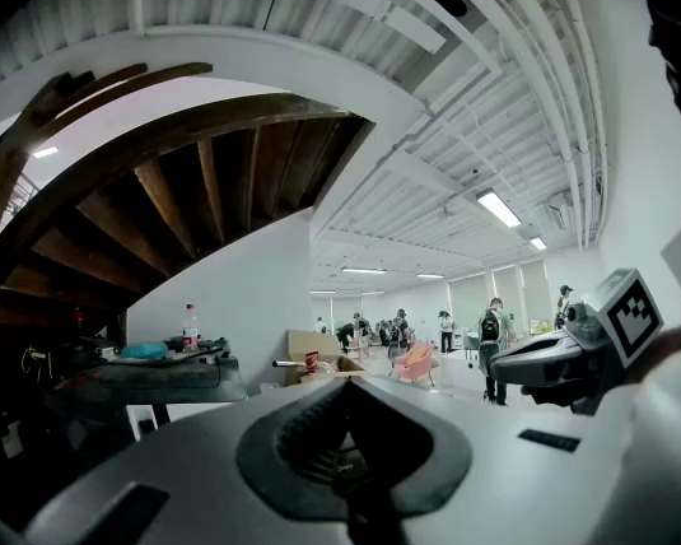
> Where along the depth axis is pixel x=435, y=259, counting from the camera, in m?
4.772 metres
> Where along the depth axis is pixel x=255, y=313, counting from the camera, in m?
1.720 metres
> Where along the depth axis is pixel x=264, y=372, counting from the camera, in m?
1.627 metres
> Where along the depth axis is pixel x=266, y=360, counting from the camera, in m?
1.670 metres
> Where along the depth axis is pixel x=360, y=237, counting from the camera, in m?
3.357 metres
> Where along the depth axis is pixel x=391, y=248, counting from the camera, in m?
3.824 metres
